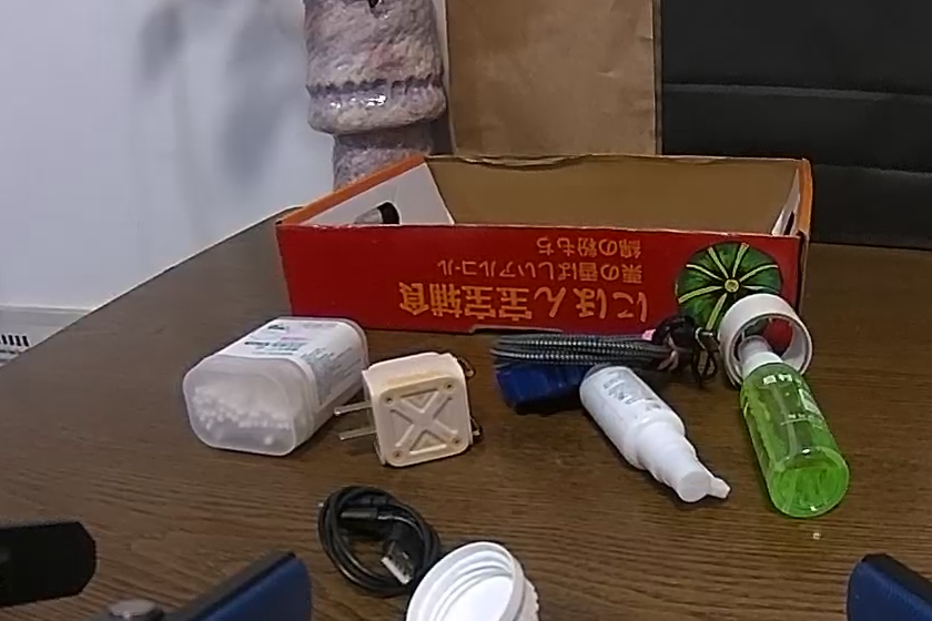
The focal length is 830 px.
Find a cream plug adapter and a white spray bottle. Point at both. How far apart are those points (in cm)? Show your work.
Cream plug adapter: pixel (415, 408), depth ≈ 35.4 cm
White spray bottle: pixel (650, 433), depth ≈ 33.6 cm
Difference across the image ≈ 10.1 cm
Depth difference = 35.4 − 33.6 = 1.8 cm
Straight-line distance = √(difference across the image² + depth difference²) = √(10.1² + 1.8²) = 10.3 cm
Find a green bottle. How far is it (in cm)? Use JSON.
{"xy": [792, 441], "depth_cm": 31.2}
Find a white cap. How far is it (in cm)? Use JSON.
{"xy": [476, 619], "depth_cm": 23.3}
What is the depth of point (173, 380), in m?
0.461
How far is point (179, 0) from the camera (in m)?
0.835
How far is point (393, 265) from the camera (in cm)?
48.7
